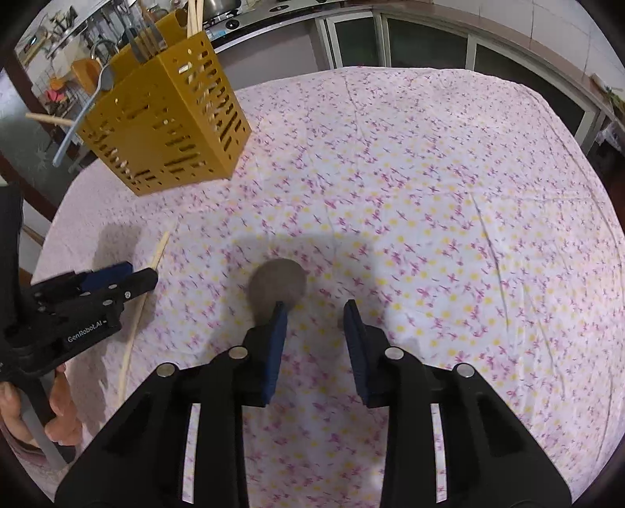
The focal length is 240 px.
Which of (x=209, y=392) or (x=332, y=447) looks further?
(x=332, y=447)

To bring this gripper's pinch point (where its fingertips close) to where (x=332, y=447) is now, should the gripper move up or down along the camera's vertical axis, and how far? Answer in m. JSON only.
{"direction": "down", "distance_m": 0.067}

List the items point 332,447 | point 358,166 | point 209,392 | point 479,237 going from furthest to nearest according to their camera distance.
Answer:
point 358,166, point 479,237, point 332,447, point 209,392

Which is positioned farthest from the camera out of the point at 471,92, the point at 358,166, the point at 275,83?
the point at 275,83

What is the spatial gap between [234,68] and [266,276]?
996mm

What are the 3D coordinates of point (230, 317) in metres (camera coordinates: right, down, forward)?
(-0.051, 0.043, 0.141)

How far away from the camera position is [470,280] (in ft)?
0.381

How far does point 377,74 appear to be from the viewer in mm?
232

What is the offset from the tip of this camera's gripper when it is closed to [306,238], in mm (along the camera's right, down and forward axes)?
(-5, -43, 24)

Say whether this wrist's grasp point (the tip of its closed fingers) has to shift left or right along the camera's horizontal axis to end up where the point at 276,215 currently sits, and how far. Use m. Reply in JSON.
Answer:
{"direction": "left", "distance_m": 0.026}

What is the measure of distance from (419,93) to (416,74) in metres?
0.062

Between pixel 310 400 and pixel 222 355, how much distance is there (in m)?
0.062

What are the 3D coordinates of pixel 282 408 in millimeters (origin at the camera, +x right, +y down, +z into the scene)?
(-16, 86, 110)

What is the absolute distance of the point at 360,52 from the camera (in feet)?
2.901

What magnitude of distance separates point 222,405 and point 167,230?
0.182 meters

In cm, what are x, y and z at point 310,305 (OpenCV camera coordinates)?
(-0.1, 3.2, 13.4)

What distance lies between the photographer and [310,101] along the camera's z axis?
0.227m

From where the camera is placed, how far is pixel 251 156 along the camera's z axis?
206mm

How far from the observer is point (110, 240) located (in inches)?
8.30

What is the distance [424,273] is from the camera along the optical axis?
4.94 inches

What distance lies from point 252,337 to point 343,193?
113 millimetres

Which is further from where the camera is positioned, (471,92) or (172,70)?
(471,92)

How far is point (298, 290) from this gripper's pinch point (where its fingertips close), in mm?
18

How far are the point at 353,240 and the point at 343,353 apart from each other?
66 millimetres

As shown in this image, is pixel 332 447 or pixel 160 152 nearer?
pixel 332 447

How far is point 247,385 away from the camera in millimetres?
65

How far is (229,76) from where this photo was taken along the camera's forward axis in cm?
75.4
